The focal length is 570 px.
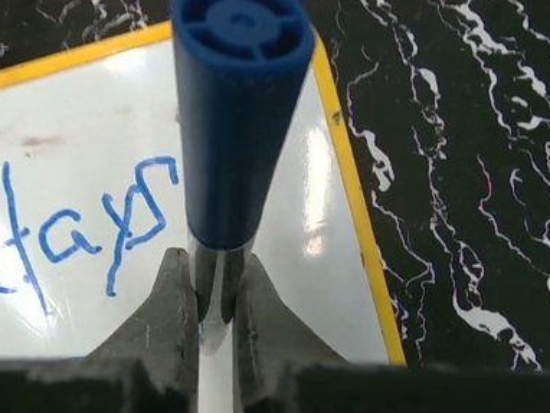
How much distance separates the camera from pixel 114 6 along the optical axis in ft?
1.72

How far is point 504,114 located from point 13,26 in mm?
446

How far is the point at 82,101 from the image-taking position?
0.640ft

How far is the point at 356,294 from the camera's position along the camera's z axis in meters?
0.22

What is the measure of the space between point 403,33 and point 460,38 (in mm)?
43

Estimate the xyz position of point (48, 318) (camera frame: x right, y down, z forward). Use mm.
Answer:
(-85, 42, 204)

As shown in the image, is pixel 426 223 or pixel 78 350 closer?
pixel 78 350

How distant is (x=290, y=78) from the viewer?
0.05 metres

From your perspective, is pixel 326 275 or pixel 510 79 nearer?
pixel 326 275

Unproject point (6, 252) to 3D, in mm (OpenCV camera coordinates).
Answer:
(-99, 17, 199)

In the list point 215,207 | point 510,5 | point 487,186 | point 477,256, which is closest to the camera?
point 215,207

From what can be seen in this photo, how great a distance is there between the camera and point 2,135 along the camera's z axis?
0.633 ft

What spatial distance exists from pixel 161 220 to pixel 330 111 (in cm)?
7.4

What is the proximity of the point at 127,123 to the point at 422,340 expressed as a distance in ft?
0.72

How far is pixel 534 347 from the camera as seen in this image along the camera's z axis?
0.33 metres

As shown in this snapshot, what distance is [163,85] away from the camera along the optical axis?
0.649ft

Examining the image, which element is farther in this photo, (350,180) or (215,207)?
(350,180)

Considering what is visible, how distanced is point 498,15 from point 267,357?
1.493 ft

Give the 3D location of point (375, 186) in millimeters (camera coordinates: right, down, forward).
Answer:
(67, -14, 391)

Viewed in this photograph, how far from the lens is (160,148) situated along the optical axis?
0.20 m

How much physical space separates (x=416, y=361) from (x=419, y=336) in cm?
1.5

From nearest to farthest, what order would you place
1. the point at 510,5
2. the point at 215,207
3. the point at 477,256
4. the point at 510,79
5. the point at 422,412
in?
the point at 422,412
the point at 215,207
the point at 477,256
the point at 510,79
the point at 510,5

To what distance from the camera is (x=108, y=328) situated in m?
0.21
